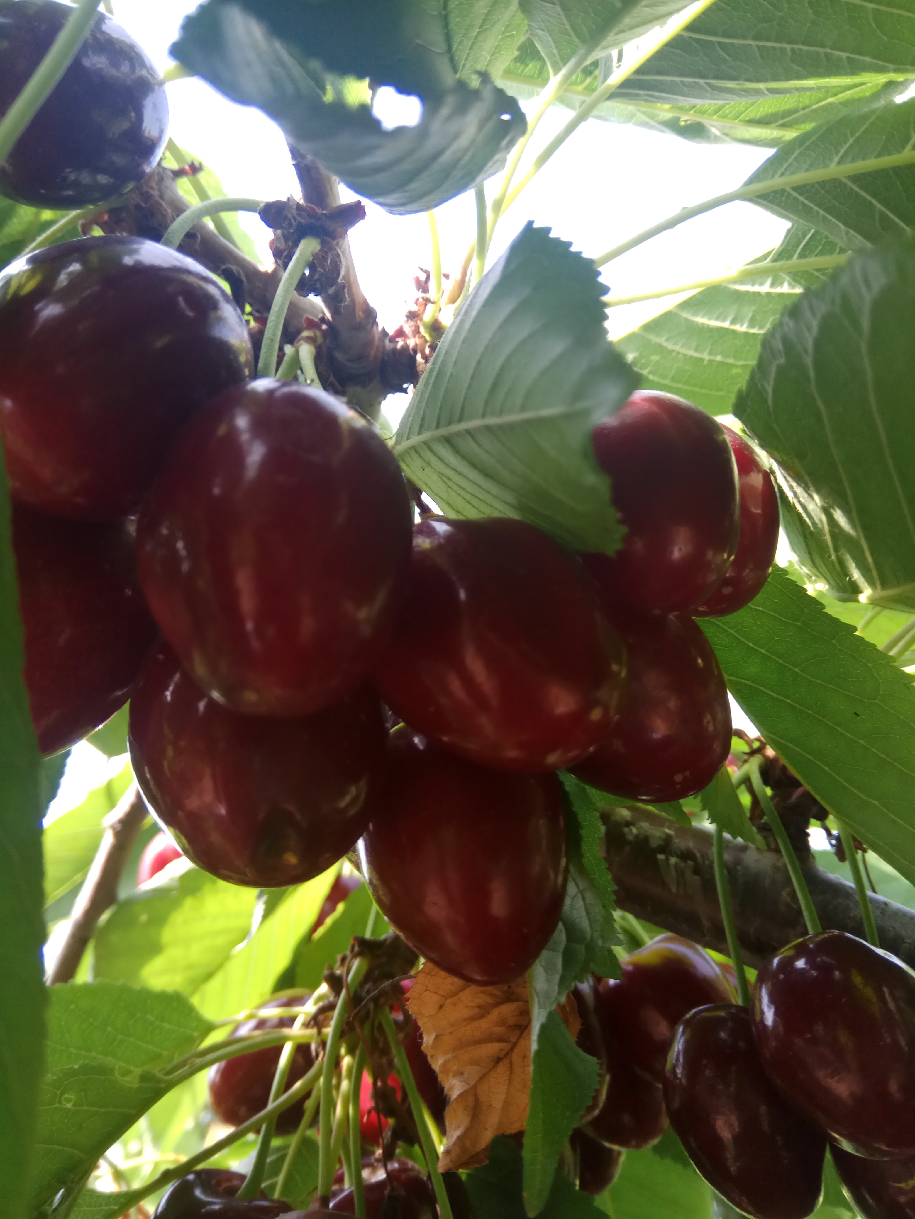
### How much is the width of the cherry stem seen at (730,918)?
0.002 metres

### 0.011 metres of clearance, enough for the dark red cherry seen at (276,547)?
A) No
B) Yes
A)

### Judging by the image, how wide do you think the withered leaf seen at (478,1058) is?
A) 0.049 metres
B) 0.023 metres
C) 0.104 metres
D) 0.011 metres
B)

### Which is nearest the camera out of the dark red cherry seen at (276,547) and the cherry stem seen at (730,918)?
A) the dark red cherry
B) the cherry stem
A)

